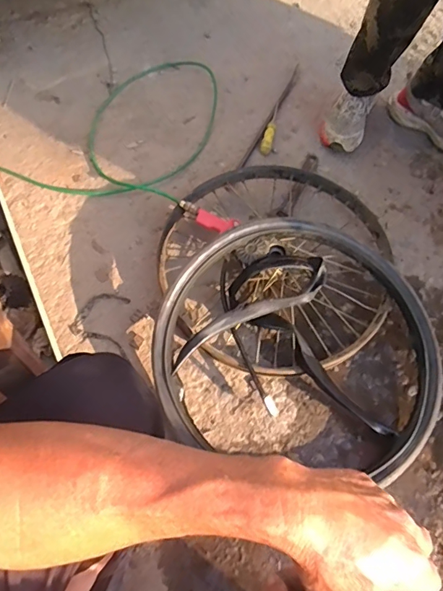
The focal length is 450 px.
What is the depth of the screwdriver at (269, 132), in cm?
126.9
